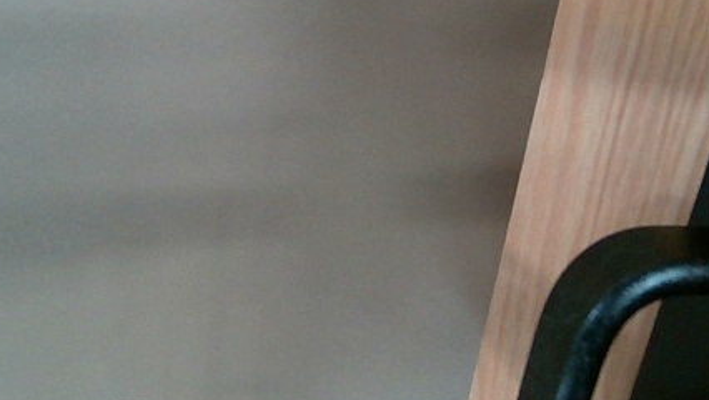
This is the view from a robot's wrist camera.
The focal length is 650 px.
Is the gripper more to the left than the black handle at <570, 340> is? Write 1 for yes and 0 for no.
1

